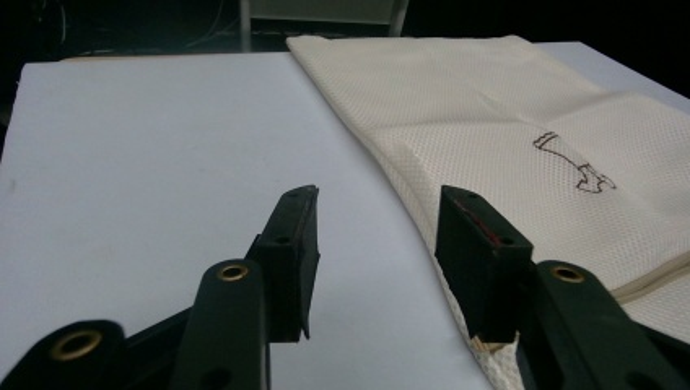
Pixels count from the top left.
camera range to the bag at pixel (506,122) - 33.5cm
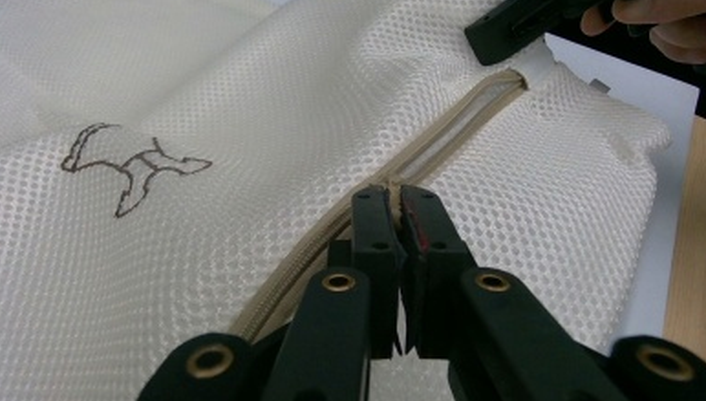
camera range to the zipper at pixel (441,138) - 16.6cm
